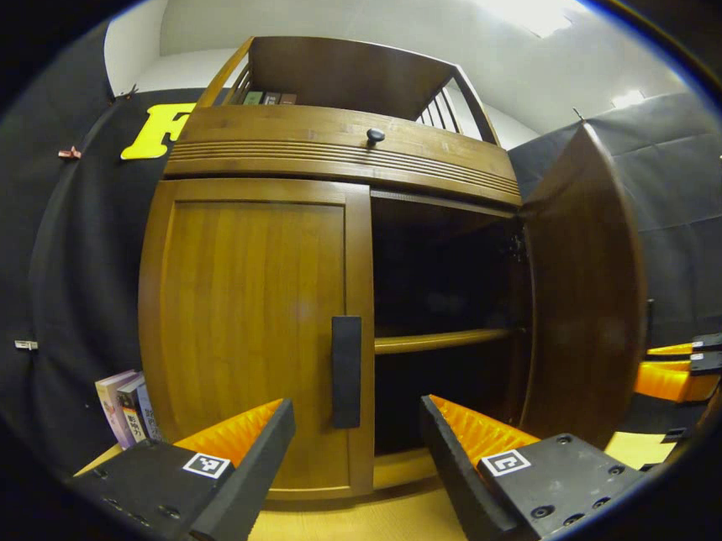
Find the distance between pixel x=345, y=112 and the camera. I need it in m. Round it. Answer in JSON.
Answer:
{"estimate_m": 0.36}
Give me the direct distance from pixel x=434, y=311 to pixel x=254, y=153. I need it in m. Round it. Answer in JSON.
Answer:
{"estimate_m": 0.60}
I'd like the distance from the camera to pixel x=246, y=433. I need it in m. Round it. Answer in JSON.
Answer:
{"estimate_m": 0.10}
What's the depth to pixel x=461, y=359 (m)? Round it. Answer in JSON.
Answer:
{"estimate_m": 0.57}
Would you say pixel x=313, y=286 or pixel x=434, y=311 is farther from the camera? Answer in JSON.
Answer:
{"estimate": "pixel x=434, y=311"}
